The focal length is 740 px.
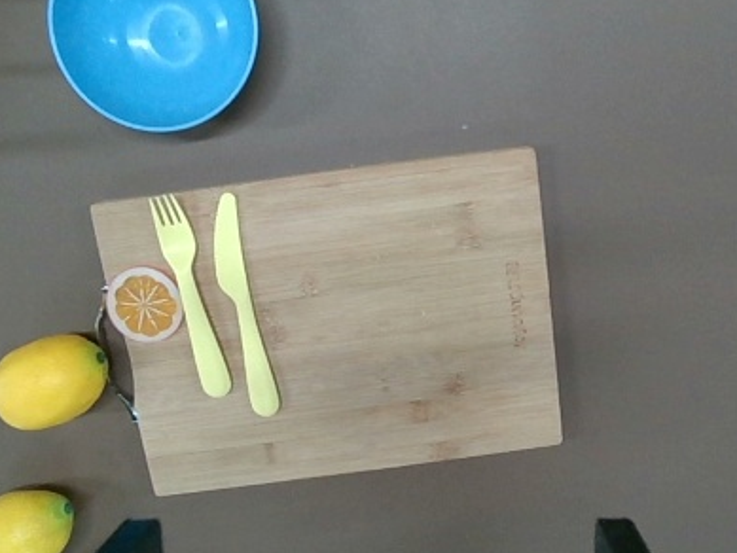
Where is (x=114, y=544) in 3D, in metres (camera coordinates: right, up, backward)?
(-0.047, -0.050, -0.141)

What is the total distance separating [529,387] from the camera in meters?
0.57

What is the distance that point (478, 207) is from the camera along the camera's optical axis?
0.54 m

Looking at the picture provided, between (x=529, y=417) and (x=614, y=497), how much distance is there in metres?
0.11

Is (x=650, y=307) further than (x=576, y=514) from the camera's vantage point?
No

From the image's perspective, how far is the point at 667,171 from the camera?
0.54m

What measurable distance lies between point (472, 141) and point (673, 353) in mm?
234

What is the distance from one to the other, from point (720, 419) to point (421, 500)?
25.4 cm

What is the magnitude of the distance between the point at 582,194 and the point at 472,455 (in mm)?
223

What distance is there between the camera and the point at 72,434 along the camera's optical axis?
1.992 ft

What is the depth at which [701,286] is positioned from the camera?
55.8cm

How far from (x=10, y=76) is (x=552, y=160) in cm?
40.1

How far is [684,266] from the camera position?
0.56 metres

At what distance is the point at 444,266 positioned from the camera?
55.1cm

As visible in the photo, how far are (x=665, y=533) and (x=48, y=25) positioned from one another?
62.6 cm

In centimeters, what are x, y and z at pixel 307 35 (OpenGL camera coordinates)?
(-4.3, 17.5, -53.1)

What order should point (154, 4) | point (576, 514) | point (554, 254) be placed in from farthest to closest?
point (576, 514)
point (554, 254)
point (154, 4)

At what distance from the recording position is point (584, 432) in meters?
0.59

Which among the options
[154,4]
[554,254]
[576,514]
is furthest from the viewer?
[576,514]

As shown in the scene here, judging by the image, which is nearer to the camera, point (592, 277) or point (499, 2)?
point (499, 2)

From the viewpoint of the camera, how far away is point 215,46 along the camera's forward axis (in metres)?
0.52

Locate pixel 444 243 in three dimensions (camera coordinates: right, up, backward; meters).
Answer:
(0.057, 0.025, -0.547)
